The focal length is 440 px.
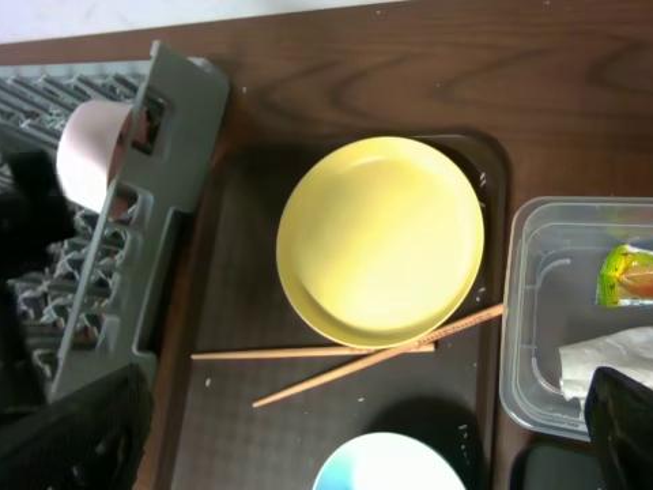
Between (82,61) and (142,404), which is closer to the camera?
(142,404)

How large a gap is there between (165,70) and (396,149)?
23.3cm

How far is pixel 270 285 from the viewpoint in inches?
16.88

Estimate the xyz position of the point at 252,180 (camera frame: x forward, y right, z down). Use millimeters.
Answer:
(466, -76, -67)

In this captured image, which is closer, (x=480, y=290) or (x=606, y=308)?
(x=606, y=308)

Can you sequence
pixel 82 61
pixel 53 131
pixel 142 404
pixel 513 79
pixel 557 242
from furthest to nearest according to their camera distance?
pixel 82 61 → pixel 53 131 → pixel 513 79 → pixel 557 242 → pixel 142 404

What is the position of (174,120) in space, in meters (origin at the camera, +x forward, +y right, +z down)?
(0.450, -0.149, -0.124)

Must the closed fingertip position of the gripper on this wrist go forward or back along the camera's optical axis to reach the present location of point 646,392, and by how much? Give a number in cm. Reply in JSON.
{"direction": "back", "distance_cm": 2.1}

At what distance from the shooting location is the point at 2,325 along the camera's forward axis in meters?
0.222

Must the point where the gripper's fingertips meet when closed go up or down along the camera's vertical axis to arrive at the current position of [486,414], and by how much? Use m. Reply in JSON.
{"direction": "down", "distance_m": 0.093}

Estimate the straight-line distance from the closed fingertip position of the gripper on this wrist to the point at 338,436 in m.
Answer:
0.302

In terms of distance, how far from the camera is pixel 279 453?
0.387 m

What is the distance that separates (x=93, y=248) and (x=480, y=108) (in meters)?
0.357

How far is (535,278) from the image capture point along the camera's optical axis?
1.071ft

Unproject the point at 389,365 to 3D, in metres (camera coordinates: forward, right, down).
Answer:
(0.364, 0.053, 0.100)

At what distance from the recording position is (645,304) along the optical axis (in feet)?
0.920

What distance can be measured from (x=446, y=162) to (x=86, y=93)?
0.473 m

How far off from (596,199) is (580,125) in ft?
0.217

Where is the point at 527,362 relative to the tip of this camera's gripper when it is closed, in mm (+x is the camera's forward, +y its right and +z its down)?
(220, 141, 53)

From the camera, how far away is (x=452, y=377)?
341 millimetres

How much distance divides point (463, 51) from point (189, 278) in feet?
1.151

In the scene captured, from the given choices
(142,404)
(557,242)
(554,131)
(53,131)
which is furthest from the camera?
(53,131)

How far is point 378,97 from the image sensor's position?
1.402 feet

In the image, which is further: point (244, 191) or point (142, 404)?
point (244, 191)

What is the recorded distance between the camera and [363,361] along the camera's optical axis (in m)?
0.373

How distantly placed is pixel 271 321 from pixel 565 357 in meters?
0.251

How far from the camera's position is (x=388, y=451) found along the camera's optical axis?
0.342 meters
